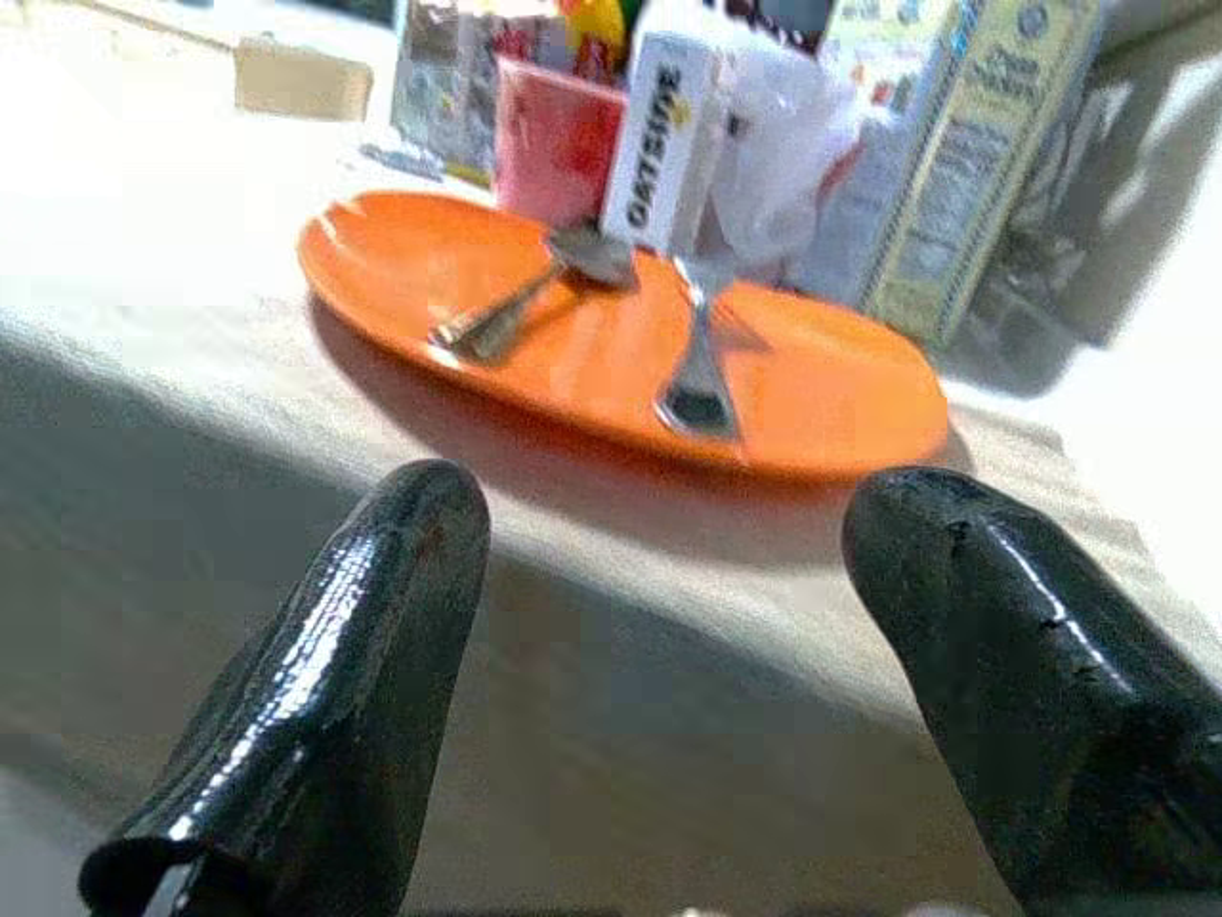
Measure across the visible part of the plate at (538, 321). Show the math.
Actual size ≈ 19.3 cm
Endpoints: (299, 254), (944, 436)
Size in the image = sqrt((944 - 299)^2 + (436 - 254)^2) = 670 px
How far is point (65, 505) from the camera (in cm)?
16.7
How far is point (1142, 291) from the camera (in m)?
0.353
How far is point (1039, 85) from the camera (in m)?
0.390
